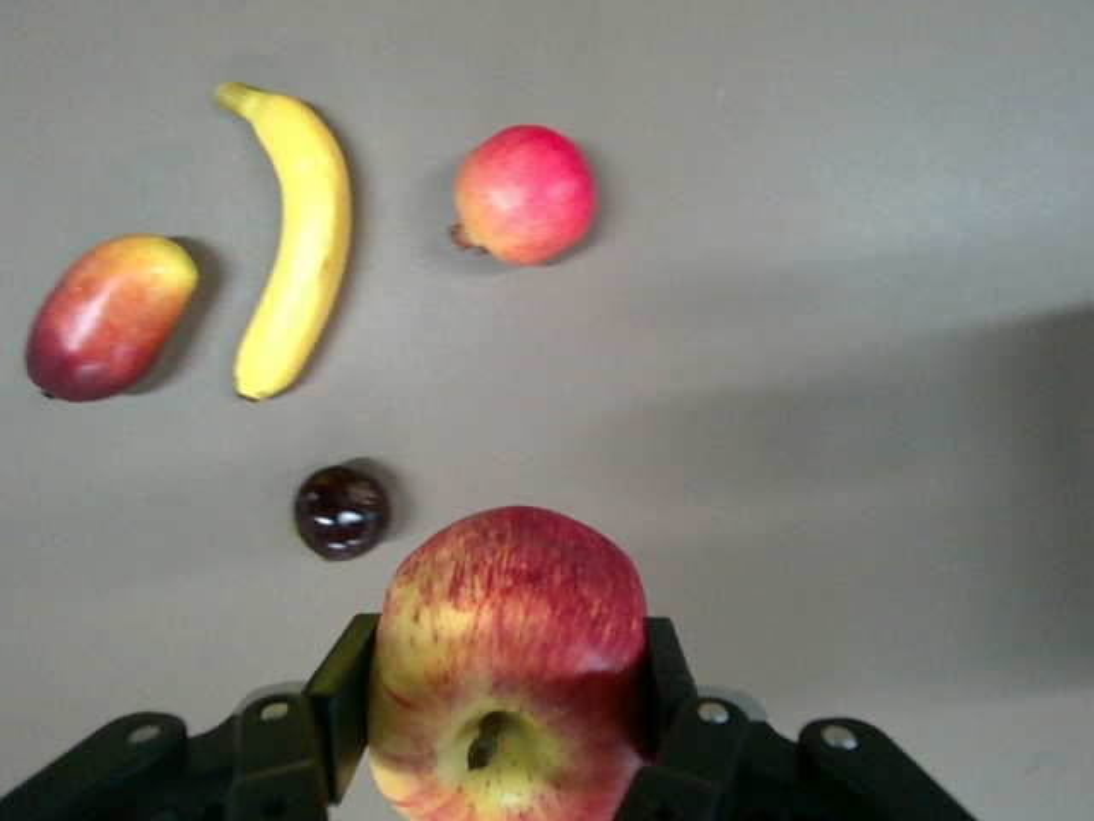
in the frame, does the banana sit left or right of the round fruit at x=525, y=187? left
Horizontally in the photo, is the path from the apple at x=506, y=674 to the banana to the right or to the left? left
in the photo, does the banana have to go down or up to get to the round fruit at x=525, y=187? up
Hey, in this wrist-cam shot, is the apple down or up from the round fruit at x=525, y=187? down
